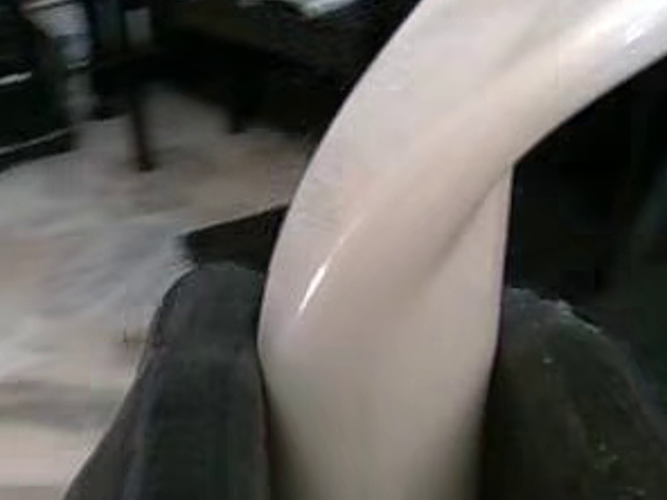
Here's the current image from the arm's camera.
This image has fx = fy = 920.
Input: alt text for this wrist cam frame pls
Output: A glossy, pale curved object between two dark gripper fingers, with a blurry floor behind.
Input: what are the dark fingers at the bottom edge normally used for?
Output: Gripping and holding objects
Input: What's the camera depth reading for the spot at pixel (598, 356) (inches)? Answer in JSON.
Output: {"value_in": 2.9}
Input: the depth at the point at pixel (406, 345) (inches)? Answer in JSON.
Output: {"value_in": 2.7}
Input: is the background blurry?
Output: Yes, it's blurry
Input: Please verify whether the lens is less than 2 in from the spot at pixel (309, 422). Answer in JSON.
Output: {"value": false}
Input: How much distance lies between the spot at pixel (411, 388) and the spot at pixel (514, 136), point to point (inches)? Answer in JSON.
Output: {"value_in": 0.8}
